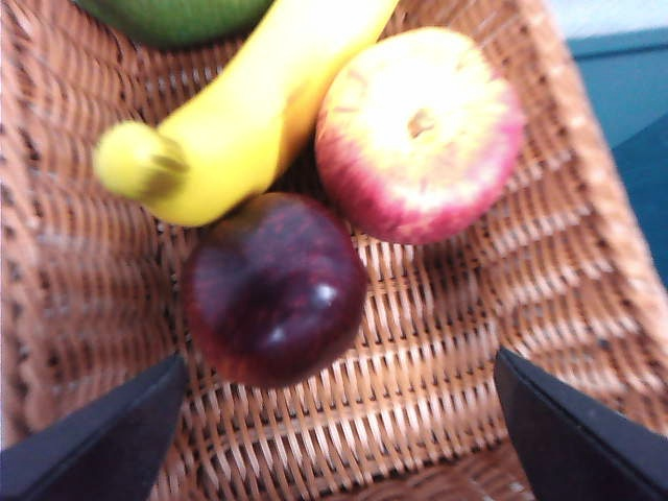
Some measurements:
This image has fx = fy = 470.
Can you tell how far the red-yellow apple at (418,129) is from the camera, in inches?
around 5.8 inches
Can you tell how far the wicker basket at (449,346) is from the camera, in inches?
around 7.8 inches
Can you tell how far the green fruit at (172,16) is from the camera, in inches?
around 7.1 inches
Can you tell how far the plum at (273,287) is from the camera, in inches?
around 5.2 inches
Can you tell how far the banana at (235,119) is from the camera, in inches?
around 5.8 inches
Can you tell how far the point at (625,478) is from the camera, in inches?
around 2.9 inches
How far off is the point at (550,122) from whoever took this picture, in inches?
around 6.7 inches
